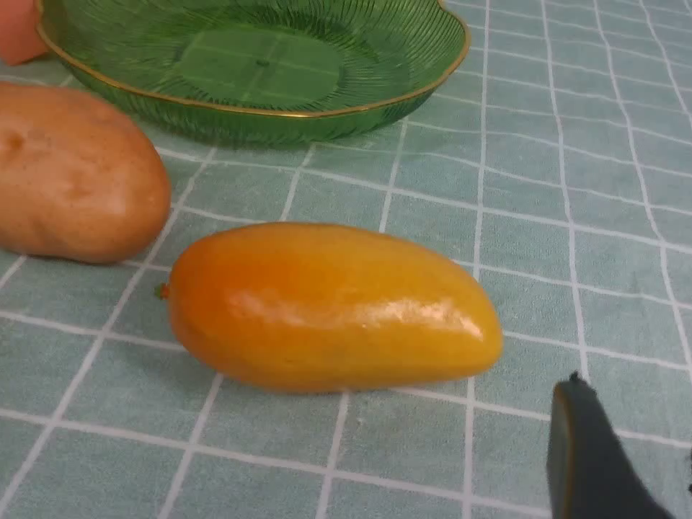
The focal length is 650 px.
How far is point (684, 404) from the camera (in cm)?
26.7
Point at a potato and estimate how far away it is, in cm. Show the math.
Pixel: (41, 166)
Endpoints: (33, 254), (56, 87)
Apparent size = sqrt((56 - 33)**2 + (254 - 87)**2) = 169 px
True size ~ 6.6 cm
Depth = focal length * true size / apparent size = 650 * 6.6 / 169 = 25.4 cm
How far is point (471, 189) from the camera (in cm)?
35.0
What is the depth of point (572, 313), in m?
0.295
